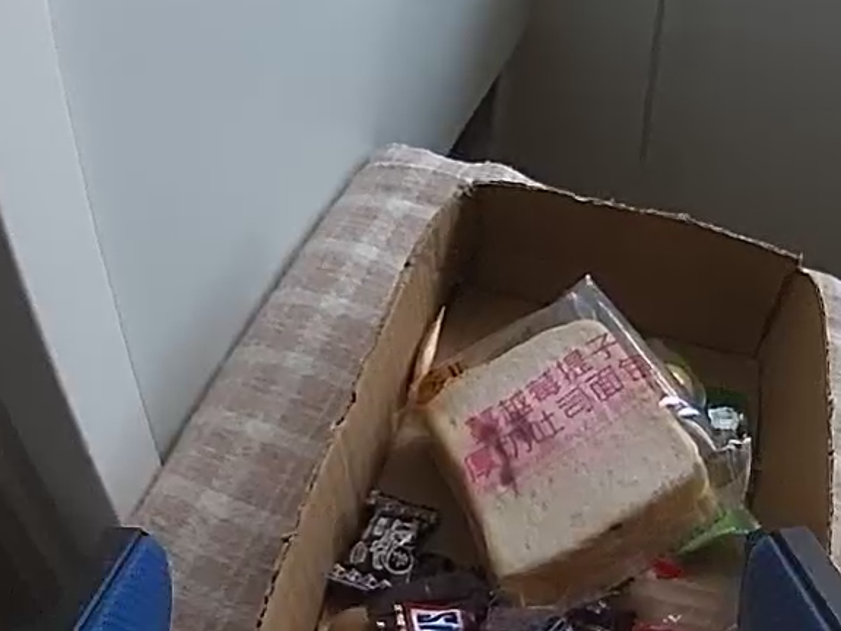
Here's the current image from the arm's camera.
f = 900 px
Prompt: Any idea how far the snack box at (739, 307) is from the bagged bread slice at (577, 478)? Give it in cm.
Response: 15.4 cm

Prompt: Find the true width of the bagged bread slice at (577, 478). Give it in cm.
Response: 7.7 cm

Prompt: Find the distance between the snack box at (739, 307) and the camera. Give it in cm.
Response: 40.5 cm

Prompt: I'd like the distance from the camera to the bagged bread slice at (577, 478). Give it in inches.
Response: 11.6 in

